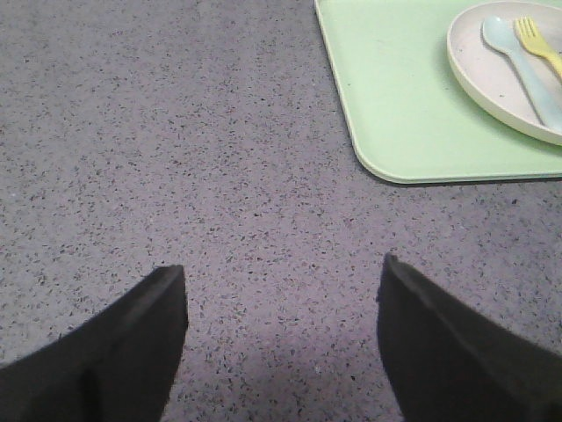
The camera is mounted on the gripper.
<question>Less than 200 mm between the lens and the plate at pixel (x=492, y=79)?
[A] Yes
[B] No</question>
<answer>[B]</answer>
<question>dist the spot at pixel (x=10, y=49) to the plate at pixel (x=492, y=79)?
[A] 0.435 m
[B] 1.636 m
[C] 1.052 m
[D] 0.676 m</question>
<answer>[A]</answer>
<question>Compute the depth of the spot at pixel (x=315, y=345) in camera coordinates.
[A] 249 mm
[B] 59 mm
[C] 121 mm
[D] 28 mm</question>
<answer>[A]</answer>
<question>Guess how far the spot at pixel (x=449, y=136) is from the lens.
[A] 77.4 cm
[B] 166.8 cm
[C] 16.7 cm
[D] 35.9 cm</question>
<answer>[D]</answer>
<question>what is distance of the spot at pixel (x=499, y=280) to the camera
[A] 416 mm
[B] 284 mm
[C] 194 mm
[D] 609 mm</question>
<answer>[B]</answer>
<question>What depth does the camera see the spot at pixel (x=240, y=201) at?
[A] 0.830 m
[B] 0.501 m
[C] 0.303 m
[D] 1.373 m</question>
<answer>[C]</answer>
